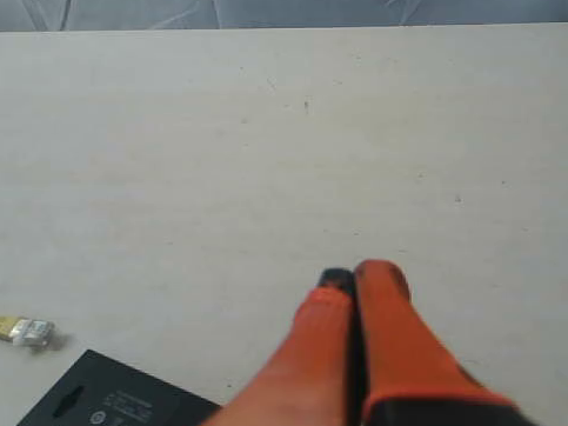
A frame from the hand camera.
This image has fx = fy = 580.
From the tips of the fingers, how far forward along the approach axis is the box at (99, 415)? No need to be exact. 4 inches
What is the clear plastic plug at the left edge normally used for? It looks like a network cable plug, which is normally used to connect a device to a wired network.
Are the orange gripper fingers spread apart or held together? The orange gripper fingers are held together.
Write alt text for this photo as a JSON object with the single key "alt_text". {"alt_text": "An orange gripper over a pale, speckled surface, with part of a flat black item at the lower left."}
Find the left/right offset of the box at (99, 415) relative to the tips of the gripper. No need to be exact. 5 inches left
